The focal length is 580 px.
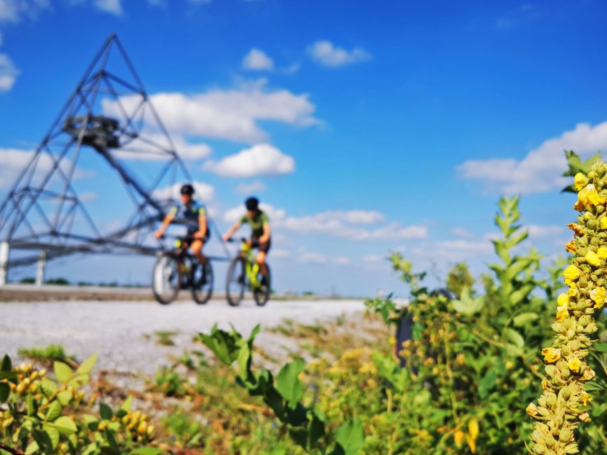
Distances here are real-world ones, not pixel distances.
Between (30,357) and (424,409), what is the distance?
2.97m

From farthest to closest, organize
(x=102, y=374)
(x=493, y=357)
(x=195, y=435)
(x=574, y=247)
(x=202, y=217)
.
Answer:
(x=202, y=217), (x=102, y=374), (x=195, y=435), (x=493, y=357), (x=574, y=247)

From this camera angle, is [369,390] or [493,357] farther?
[369,390]

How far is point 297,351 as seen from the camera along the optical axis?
696 cm

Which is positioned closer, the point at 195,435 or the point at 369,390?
the point at 195,435

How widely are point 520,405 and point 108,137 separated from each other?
85.4 feet

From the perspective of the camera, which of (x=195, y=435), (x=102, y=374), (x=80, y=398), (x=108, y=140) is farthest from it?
(x=108, y=140)

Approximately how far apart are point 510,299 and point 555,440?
1.96 meters

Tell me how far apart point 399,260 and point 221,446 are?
1593mm

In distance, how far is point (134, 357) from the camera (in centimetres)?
493

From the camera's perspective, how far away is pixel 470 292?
3.34 m

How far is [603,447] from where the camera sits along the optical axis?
2.11 metres

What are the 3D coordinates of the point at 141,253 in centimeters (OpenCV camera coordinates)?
(-728, 116, 2639)

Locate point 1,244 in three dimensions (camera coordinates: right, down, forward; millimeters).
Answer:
(-11703, 654, 22960)

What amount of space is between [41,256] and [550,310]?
24.1m

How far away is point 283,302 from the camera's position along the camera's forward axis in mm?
15452

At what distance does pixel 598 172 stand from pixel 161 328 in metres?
6.31

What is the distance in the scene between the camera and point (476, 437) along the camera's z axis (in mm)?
2449

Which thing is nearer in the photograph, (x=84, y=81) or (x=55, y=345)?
(x=55, y=345)

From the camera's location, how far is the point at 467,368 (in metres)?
3.37

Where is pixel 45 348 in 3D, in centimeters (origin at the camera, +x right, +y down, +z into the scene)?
(-192, 91, 439)

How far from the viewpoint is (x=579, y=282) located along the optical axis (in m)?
0.69

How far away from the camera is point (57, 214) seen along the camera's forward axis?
24.7 metres
